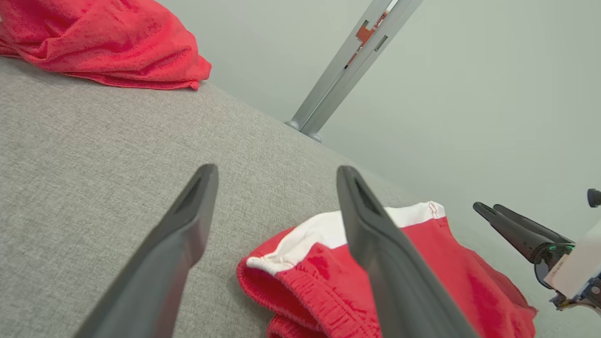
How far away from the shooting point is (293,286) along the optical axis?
16.2cm

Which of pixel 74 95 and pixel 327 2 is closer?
pixel 74 95

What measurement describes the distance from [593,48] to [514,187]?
1.153 feet

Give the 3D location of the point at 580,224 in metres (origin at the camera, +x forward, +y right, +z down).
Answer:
(0.902, 0.773, 0.153)

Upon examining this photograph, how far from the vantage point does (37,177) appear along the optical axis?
159mm

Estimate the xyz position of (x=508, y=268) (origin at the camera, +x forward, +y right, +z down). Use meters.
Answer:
(0.456, 0.291, 0.140)

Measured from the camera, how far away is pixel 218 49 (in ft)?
2.05

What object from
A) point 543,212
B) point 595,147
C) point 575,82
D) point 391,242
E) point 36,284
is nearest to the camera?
point 391,242

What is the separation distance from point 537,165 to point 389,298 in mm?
907

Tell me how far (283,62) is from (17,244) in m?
0.58

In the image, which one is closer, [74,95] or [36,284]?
[36,284]

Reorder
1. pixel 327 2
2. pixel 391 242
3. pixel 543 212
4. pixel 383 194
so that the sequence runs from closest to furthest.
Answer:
pixel 391 242
pixel 383 194
pixel 327 2
pixel 543 212

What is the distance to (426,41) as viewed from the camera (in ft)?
2.04

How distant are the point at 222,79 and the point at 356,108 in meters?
0.31

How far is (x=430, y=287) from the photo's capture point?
0.225ft

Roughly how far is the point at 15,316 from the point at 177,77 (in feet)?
0.79

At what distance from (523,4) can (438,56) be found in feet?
0.54

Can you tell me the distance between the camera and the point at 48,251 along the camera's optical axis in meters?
0.14

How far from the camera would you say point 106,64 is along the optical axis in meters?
0.23

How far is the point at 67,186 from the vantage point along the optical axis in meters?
0.17

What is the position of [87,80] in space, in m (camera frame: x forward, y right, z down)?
(0.237, -0.183, -0.076)

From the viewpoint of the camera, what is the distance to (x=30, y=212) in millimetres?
145

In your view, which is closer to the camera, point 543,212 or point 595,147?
point 595,147
